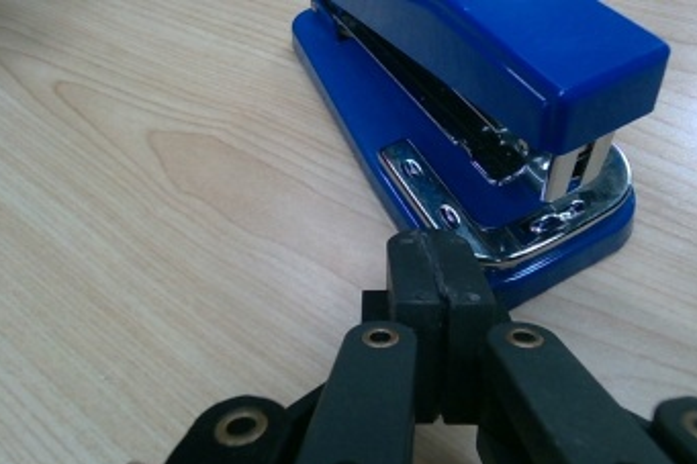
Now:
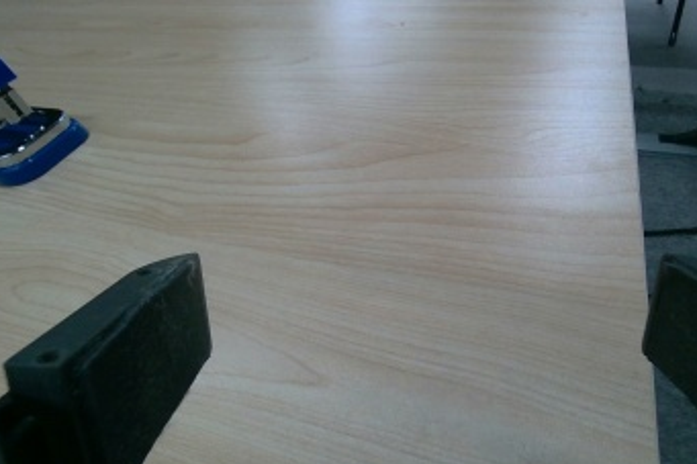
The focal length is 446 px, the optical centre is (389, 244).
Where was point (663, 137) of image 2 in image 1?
out of view
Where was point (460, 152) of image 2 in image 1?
out of view
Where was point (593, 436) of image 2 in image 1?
out of view
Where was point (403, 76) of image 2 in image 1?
out of view
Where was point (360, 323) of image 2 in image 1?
out of view
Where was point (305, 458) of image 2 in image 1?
out of view
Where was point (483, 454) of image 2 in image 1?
out of view
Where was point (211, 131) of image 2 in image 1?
out of view
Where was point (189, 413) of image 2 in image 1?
out of view
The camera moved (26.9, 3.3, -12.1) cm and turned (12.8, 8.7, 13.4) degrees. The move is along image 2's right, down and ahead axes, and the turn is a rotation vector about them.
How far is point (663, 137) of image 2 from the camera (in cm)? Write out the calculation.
In image 1: out of view, so can't triangulate
Estimated depth ≈ 139.5 cm
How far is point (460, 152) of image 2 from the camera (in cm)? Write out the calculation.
In image 1: out of view, so can't triangulate
Estimated depth ≈ 23.0 cm
